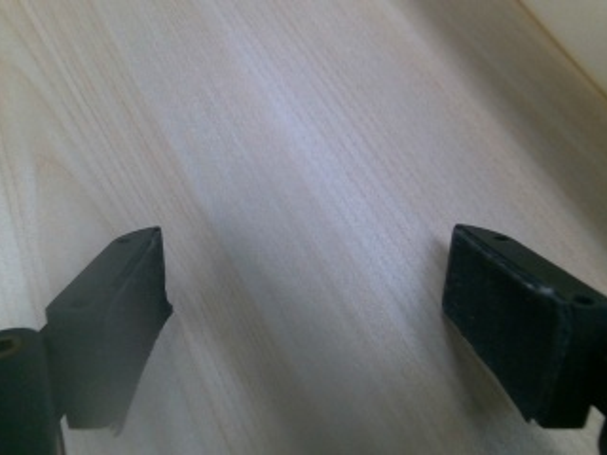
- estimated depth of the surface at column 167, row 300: 10.9 cm
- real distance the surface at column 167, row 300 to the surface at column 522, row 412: 8.3 cm
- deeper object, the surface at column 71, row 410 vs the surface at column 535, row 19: The surface at column 535, row 19
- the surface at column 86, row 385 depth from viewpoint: 6.1 cm
